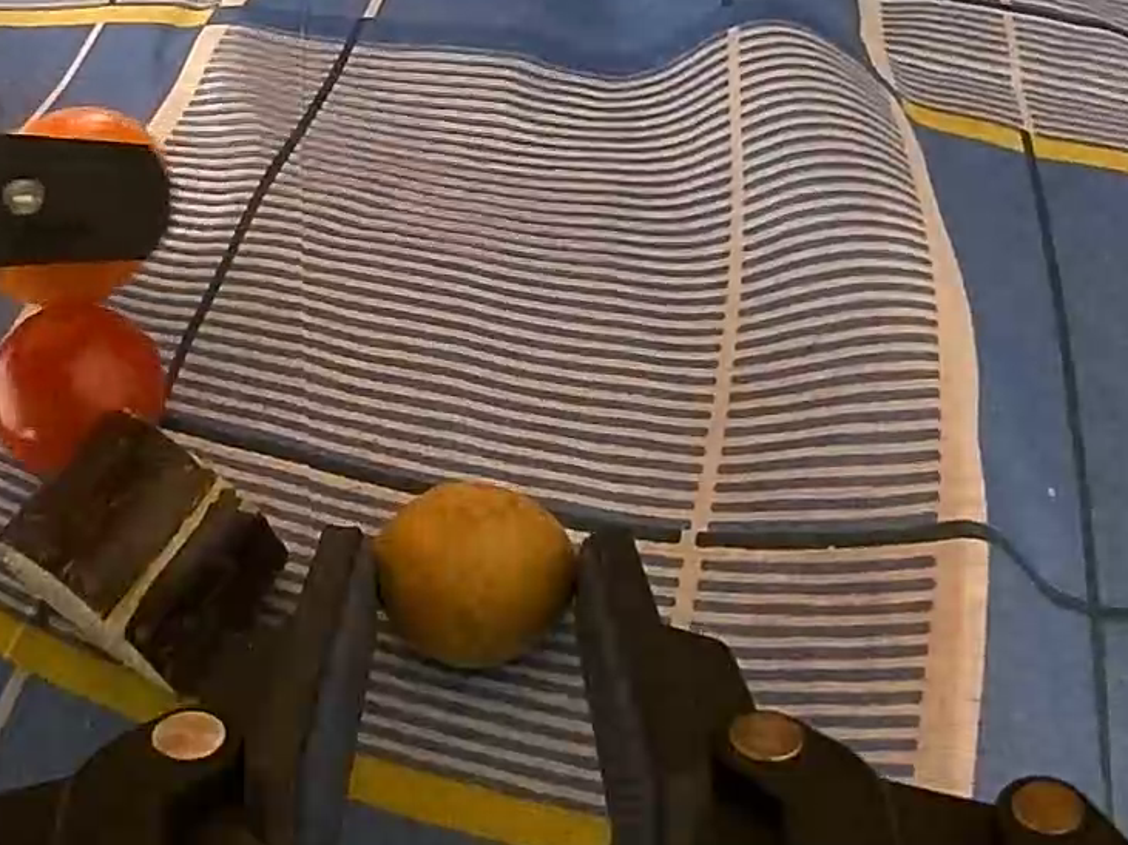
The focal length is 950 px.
1. Going sideways from the left border of the picture to the small yellow-brown fruit seen at (472, 558), would the path cross the red tomato seen at (77, 364)'s horizontal position?
Yes.
2. After rotating the image a quarter turn to the right, would the small yellow-brown fruit seen at (472, 558) sit above or below the red tomato seen at (77, 364)?
Below.
